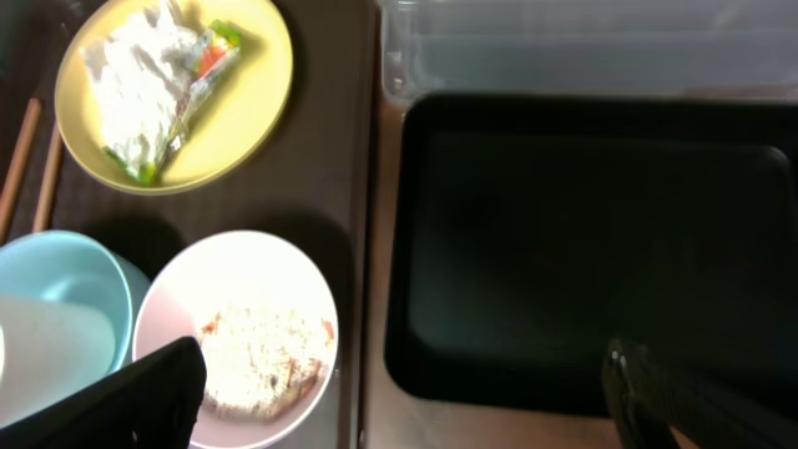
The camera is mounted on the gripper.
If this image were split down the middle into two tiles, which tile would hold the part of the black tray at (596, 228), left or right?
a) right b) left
a)
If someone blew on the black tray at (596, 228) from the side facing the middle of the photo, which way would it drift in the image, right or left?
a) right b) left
a)
